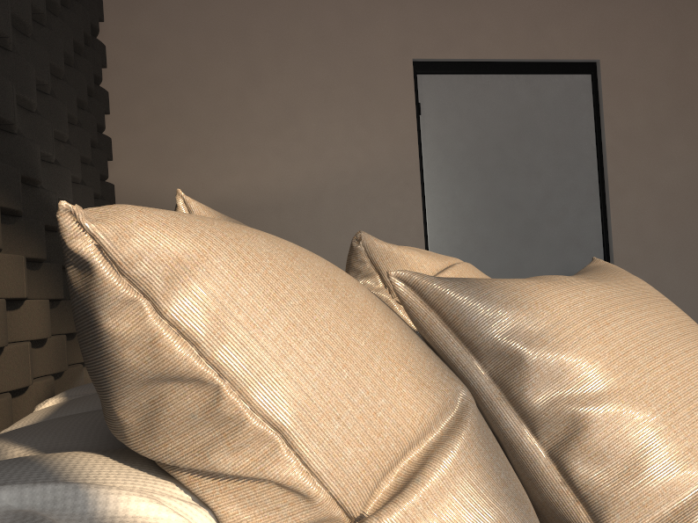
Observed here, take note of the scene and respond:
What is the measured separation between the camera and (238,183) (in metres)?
3.67

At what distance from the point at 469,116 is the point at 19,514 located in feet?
11.5

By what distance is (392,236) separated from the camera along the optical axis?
3752 millimetres

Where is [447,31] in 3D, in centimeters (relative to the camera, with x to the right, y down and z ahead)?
(49, -114, 384)

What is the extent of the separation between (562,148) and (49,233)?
261 centimetres

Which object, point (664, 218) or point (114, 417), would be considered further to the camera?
point (664, 218)

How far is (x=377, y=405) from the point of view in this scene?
2.28ft

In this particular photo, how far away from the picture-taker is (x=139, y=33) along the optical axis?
3649mm

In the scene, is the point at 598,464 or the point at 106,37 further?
the point at 106,37

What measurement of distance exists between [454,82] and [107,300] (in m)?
3.48

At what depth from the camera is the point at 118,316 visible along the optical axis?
24.5 inches

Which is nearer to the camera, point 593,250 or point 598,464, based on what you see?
point 598,464

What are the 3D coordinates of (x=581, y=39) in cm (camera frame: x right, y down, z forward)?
(120, -115, 393)

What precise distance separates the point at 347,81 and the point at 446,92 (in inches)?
20.1

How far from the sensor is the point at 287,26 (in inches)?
147

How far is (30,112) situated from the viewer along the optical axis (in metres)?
2.13

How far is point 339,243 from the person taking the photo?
3.72m

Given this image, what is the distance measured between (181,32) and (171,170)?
639 mm

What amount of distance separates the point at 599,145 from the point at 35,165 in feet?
9.42

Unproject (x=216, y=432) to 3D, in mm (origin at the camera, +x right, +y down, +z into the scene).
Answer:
(-111, 144, 662)

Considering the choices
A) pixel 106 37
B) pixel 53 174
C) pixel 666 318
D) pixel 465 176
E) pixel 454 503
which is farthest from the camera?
pixel 465 176

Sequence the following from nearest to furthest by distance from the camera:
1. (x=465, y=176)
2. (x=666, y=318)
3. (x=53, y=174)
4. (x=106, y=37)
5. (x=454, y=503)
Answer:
(x=454, y=503) < (x=666, y=318) < (x=53, y=174) < (x=106, y=37) < (x=465, y=176)

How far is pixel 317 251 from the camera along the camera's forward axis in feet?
12.1
